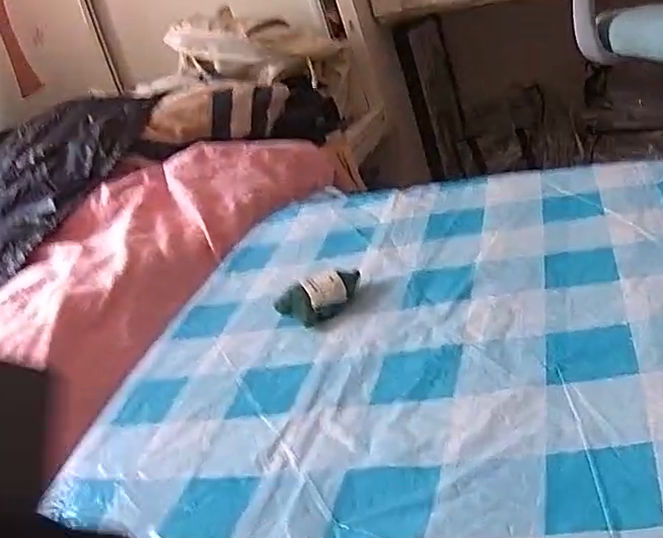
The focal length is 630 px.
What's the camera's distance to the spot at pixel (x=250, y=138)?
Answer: roughly 98.6 cm
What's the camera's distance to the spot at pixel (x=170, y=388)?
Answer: roughly 48.1 cm
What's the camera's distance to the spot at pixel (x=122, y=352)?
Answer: roughly 55.9 cm
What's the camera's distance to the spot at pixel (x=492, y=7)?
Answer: roughly 166.1 cm
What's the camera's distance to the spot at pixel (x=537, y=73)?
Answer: roughly 168.6 cm
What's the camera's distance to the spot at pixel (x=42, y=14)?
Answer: roughly 144.8 cm
